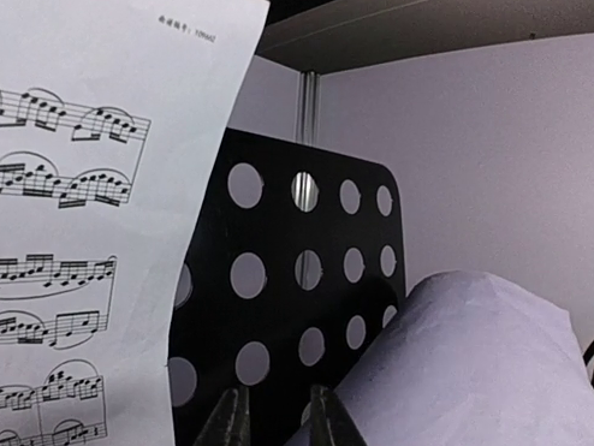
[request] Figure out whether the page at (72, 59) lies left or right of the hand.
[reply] left
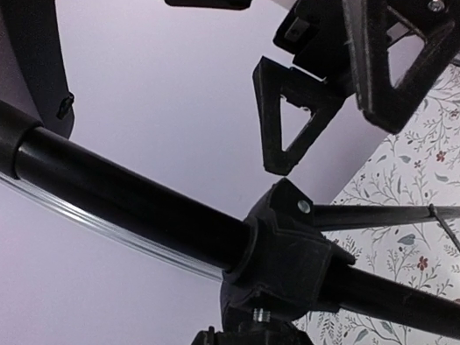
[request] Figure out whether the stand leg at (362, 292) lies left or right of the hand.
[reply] right
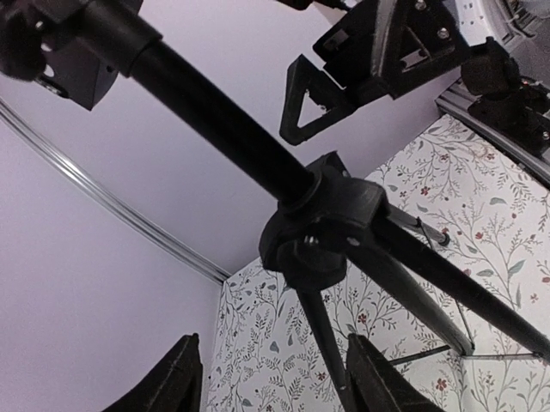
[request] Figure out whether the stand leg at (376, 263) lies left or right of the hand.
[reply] right
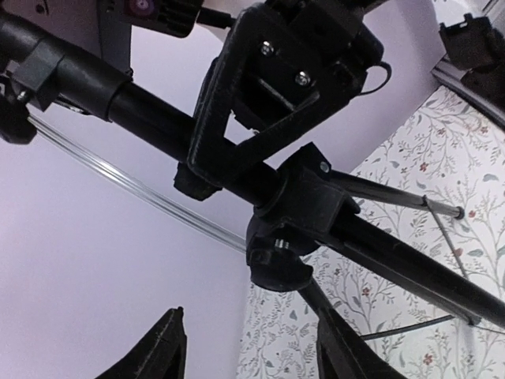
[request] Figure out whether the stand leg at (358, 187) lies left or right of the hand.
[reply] right
